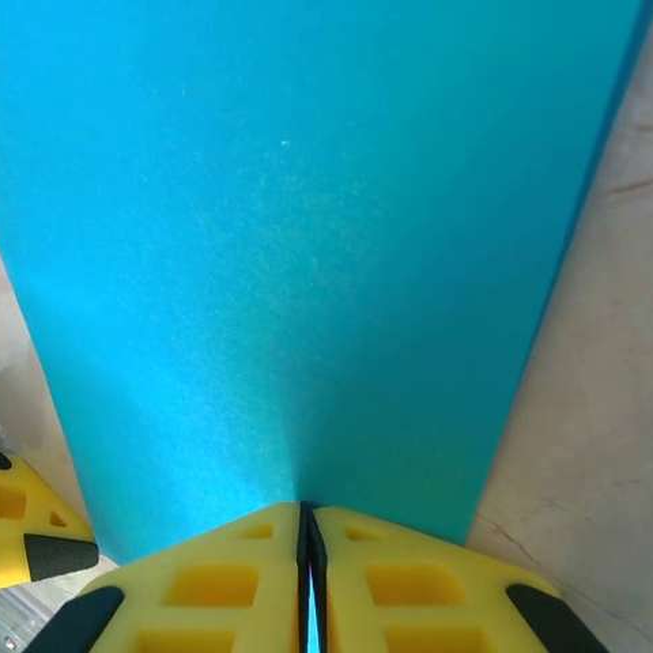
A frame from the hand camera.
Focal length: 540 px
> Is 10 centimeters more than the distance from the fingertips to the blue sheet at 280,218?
Yes.
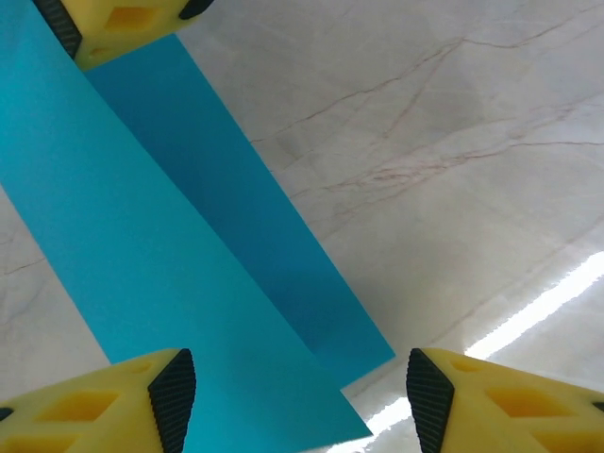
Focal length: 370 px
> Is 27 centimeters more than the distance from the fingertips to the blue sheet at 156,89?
Yes.
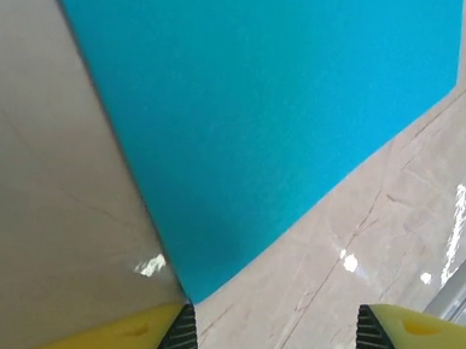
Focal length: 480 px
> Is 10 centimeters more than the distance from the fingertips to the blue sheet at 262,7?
Yes.
